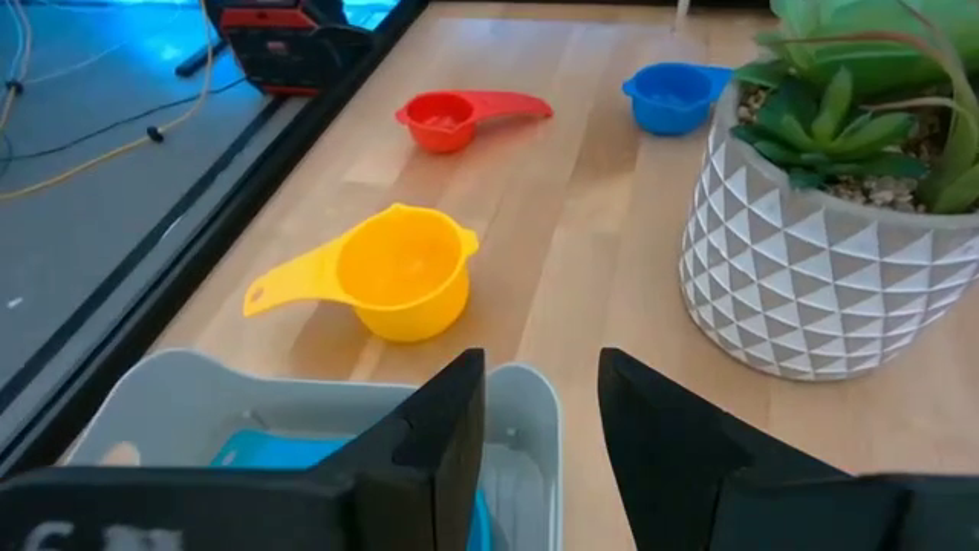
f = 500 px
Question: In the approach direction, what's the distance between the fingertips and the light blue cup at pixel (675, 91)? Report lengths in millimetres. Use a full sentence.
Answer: Moving straight along its axis, the tool tip reaches the level of the light blue cup at pixel (675, 91) after 350 millimetres.

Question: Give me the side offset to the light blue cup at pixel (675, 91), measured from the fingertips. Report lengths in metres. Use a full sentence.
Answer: Laterally, the light blue cup at pixel (675, 91) lies away from the gripper tips by 0.142 metres to the right.

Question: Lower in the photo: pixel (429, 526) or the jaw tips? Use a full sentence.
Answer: In the photo, pixel (429, 526) appears lower than the jaw tips.

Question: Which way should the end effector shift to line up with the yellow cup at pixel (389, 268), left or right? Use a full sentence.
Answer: Relative to the gripper, the yellow cup at pixel (389, 268) is on the left.

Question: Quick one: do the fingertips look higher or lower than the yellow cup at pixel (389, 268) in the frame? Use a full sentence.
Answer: In the frame, the fingertips appear lower than the yellow cup at pixel (389, 268).

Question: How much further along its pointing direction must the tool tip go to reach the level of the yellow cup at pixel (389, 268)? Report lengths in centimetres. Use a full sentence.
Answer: For the fingertips to be even with the yellow cup at pixel (389, 268), the arm must advance 21.8 centimetres.

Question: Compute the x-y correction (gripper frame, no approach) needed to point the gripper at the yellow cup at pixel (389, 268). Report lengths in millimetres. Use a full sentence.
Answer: In the end effector's frame, pointing the fingers straight at the yellow cup at pixel (389, 268) calls for a shift of 81 millimetres to the left and 50 millimetres down.

